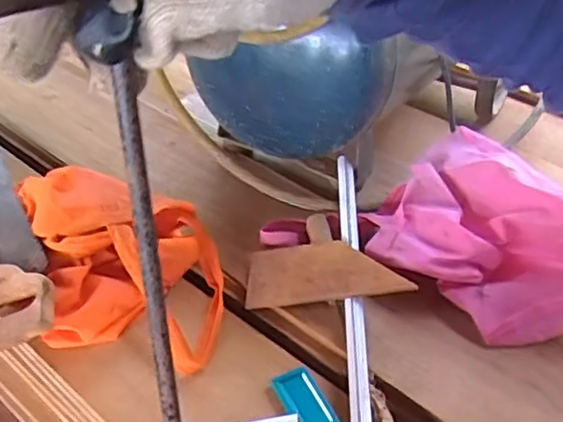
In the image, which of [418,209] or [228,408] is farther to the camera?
[418,209]

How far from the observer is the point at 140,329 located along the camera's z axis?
2.361 ft

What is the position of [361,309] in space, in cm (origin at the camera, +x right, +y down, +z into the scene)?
(8.9, 10.9, 70.5)

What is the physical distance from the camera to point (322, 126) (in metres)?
0.759

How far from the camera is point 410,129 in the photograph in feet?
3.584

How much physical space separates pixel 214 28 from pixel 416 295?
559mm

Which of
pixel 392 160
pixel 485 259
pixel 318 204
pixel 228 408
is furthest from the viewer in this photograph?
pixel 392 160

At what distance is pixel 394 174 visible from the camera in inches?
38.13

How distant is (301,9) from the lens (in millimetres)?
221

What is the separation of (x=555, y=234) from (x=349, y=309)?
0.793 ft

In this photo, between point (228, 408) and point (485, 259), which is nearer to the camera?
point (228, 408)

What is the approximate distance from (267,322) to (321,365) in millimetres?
84

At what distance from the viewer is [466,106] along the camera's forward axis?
1.126 m

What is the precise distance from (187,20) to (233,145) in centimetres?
76.6

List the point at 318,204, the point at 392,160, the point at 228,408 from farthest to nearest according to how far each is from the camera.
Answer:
the point at 392,160 > the point at 318,204 > the point at 228,408

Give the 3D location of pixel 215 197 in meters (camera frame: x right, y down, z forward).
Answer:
(-0.094, -0.019, 0.894)

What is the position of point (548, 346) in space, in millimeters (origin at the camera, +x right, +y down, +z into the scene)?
(291, 148, 694)

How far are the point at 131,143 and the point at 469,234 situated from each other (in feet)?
1.839

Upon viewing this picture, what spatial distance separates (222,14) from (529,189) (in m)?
0.584

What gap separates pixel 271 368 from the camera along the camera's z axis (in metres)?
0.685

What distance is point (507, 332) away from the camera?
0.690 metres

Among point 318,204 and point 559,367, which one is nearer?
point 559,367

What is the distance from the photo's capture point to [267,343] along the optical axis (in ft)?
2.365
